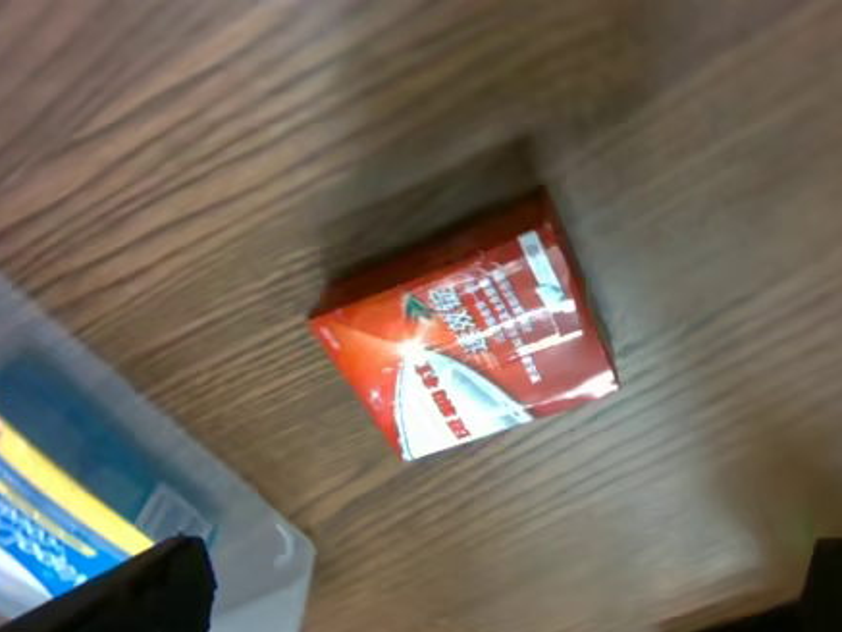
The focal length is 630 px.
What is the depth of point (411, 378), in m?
0.218
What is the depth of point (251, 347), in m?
0.245
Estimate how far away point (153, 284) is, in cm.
22.9
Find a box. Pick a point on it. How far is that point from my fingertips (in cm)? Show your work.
Where the fingertips would meet: at (498, 574), depth ≈ 9.5 cm
Box: at (455, 330), depth ≈ 20.6 cm
Forward = object depth - fingertip depth = 20.6 - 9.5 = 11.1 cm
Right of the fingertips ≈ -1.4 cm
Down from the fingertips ≈ -3.9 cm
Distance = √(forward² + right² + down²) = √(11.1² + (-1.4)² + (-3.9)²) = 11.8 cm
